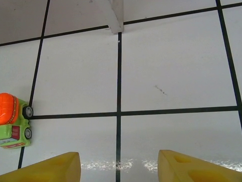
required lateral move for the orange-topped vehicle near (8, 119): left
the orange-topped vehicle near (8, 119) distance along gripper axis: 3.1in
